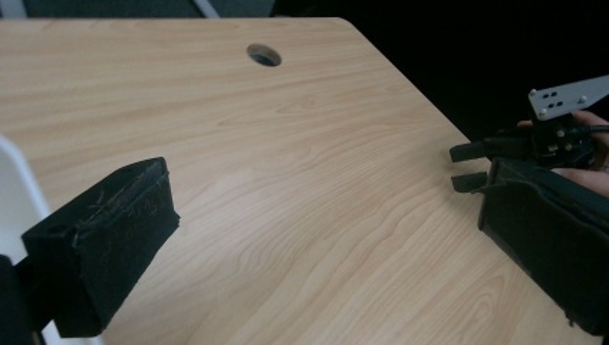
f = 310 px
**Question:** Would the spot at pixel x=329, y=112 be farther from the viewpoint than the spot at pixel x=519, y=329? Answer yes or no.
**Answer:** yes

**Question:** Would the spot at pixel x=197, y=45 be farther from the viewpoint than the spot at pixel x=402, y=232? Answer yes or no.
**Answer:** yes

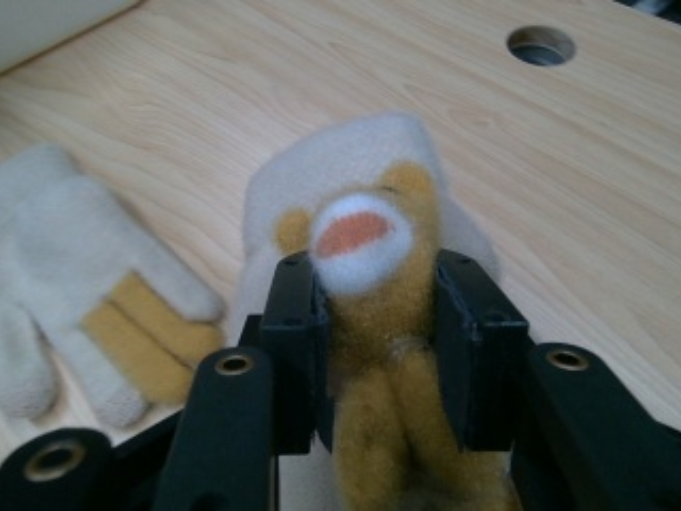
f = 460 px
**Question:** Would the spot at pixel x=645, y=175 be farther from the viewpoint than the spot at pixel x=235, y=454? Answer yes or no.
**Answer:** yes

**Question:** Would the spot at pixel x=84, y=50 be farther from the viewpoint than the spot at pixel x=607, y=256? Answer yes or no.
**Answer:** yes

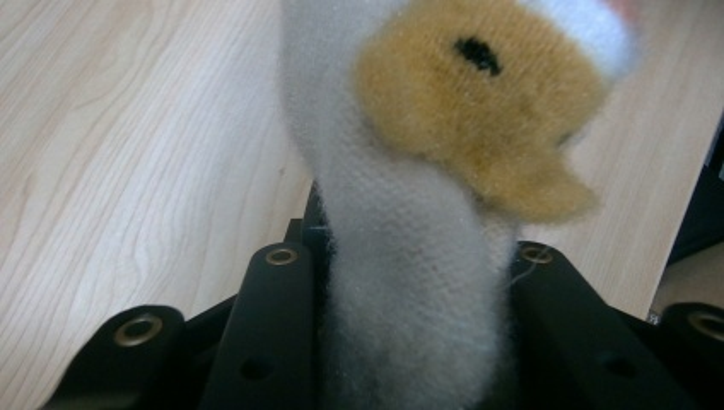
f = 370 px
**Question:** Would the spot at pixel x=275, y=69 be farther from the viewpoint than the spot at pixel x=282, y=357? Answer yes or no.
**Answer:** yes

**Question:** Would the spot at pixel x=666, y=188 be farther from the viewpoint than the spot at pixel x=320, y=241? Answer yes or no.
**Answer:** yes

